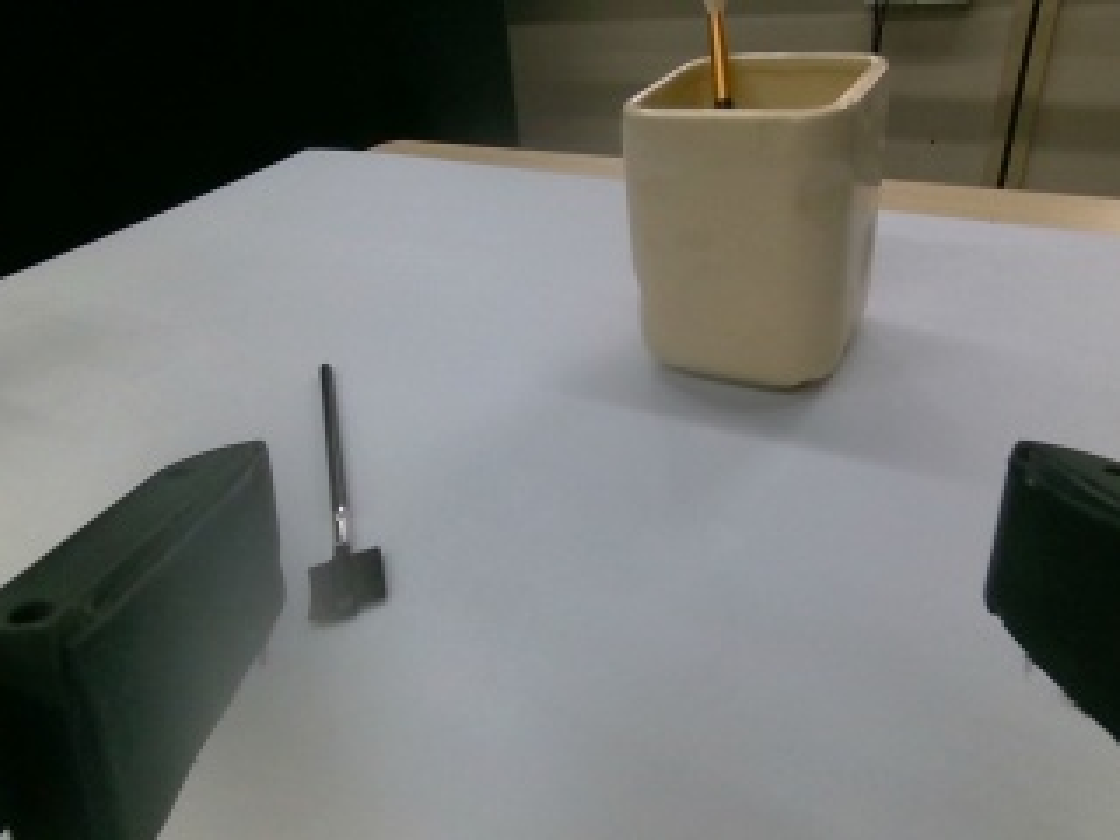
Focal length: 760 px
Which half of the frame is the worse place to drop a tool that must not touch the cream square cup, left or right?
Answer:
right
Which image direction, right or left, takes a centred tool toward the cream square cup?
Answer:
right
